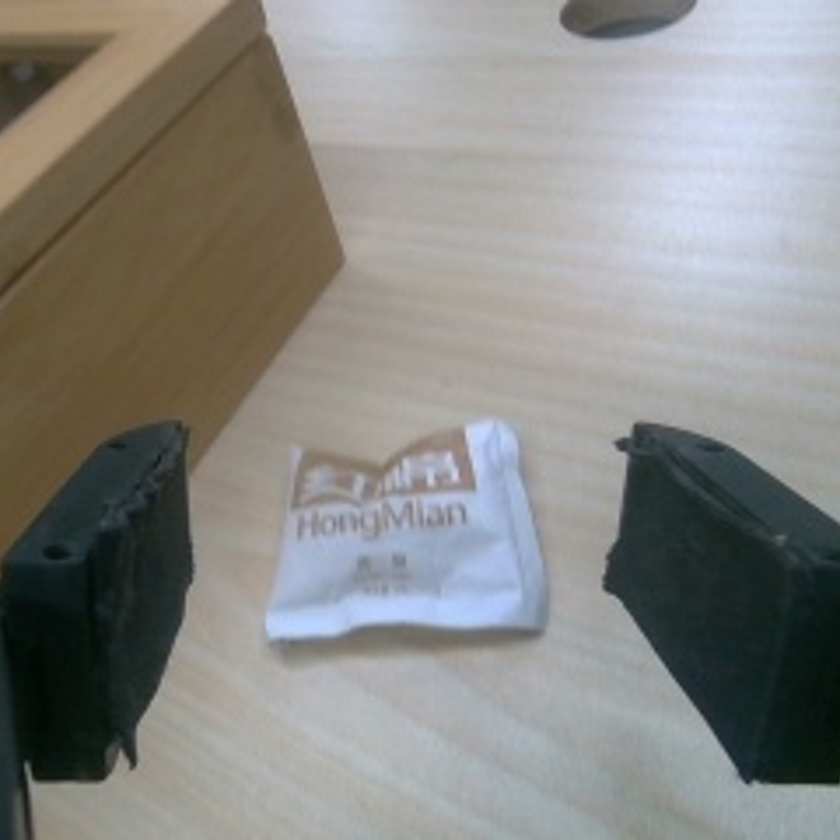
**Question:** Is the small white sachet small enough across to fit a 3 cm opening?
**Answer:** no

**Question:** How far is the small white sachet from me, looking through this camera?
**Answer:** 15.8 cm

